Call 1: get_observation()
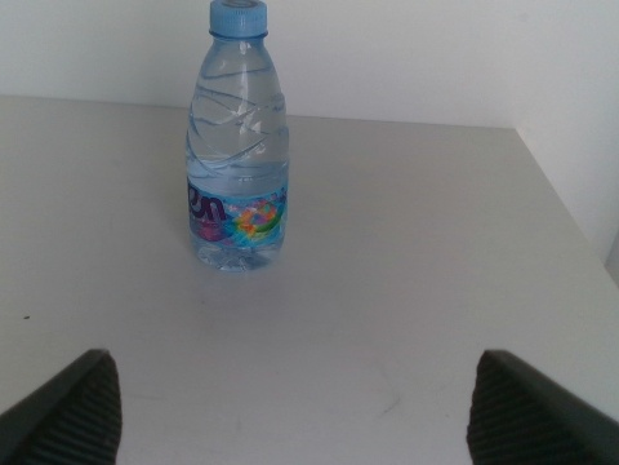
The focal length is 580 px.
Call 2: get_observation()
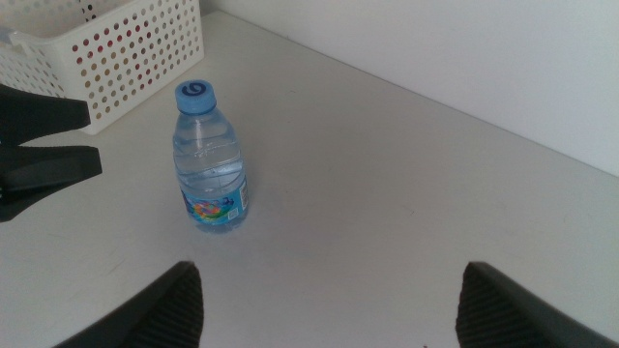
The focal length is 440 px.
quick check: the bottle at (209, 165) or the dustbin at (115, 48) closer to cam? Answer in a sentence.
Looking at the bottle at (209, 165) and the dustbin at (115, 48), what sits nearer the lens is the bottle.
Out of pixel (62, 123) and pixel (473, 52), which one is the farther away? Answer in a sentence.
Of pixel (62, 123) and pixel (473, 52), the more remote from the camera is pixel (473, 52).
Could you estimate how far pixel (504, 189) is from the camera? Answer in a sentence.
The distance between the lens and pixel (504, 189) is 52.1 centimetres.
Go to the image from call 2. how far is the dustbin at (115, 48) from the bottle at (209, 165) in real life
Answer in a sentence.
The 3D distance between the bottle at (209, 165) and the dustbin at (115, 48) comes to 26.1 centimetres.
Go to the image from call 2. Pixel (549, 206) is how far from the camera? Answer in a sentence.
The distance from the camera to pixel (549, 206) is 50.0 centimetres.
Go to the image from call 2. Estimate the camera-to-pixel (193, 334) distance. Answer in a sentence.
Looking through the camera, pixel (193, 334) is about 11.0 centimetres away.
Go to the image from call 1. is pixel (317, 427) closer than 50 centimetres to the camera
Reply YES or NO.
YES
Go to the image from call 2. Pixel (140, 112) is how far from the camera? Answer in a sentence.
From the lens, pixel (140, 112) is about 62.2 centimetres away.
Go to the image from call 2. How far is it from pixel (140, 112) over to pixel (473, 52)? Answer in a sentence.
The actual distance between pixel (140, 112) and pixel (473, 52) is close to 45.7 centimetres.
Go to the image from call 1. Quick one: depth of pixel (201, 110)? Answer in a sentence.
Seen from the camera, pixel (201, 110) lies at a depth of 33.7 centimetres.
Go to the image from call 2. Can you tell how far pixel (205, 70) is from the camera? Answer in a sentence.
Along the camera's viewing axis, pixel (205, 70) is 71.3 centimetres out.
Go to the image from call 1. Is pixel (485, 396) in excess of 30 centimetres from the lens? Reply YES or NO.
NO
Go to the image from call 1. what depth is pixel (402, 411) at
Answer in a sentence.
Pixel (402, 411) has a depth from the camera of 29.8 centimetres.
